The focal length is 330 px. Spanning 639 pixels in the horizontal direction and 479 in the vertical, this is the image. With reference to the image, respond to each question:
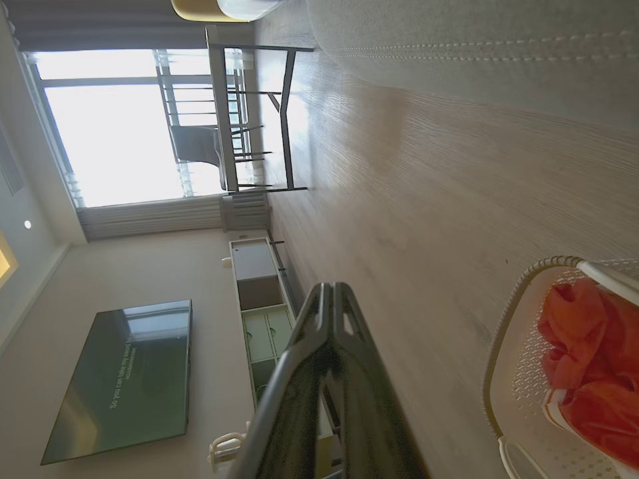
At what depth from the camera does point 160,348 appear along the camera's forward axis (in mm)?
2293

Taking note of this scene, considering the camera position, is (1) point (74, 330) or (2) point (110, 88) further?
(2) point (110, 88)

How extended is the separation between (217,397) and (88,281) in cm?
193.0

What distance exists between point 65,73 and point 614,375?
4407 millimetres

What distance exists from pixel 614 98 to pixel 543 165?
0.397 m

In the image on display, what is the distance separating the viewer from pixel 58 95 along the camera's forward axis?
10.761 ft

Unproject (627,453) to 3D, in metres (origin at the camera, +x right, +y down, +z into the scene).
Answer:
(0.339, 0.236, 0.337)

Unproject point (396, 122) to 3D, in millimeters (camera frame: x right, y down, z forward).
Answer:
(210, -318, 885)

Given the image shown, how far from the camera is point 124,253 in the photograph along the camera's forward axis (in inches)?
136.67

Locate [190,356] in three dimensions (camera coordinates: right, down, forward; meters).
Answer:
(-0.876, 0.800, 2.246)

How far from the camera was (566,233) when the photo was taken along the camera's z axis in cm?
46.6

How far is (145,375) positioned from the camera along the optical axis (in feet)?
6.894

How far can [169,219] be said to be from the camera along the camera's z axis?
3756 millimetres

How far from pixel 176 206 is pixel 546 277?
3842 millimetres

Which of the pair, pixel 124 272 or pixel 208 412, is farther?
pixel 124 272

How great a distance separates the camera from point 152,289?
297.4 centimetres

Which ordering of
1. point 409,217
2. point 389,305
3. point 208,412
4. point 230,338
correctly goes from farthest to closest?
point 230,338 > point 208,412 > point 389,305 > point 409,217

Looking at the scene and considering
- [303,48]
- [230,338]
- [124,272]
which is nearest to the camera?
[303,48]

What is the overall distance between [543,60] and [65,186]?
431.0cm

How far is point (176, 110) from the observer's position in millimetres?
3535

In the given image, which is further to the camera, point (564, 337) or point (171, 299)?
point (171, 299)

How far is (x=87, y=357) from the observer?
7.356ft

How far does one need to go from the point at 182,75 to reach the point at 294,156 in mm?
2158
